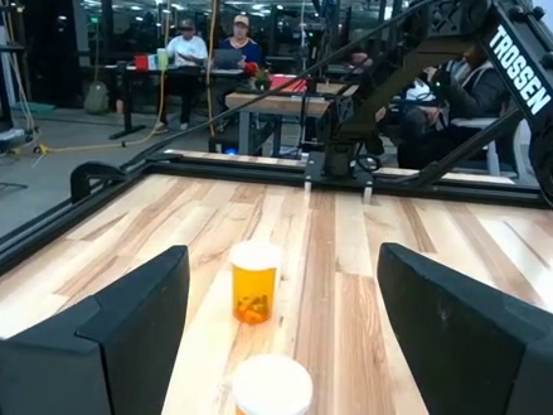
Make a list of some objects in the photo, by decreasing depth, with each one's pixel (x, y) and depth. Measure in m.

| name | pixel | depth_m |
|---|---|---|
| backpack | [96, 102] | 4.367 |
| laptop | [223, 58] | 3.449 |
| white cup | [263, 384] | 0.229 |

